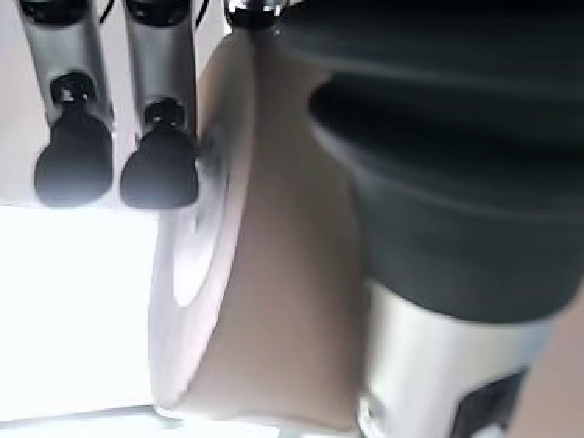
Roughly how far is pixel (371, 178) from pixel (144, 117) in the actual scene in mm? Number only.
75

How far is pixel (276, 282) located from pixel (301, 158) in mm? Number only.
23

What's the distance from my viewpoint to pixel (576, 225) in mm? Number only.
60

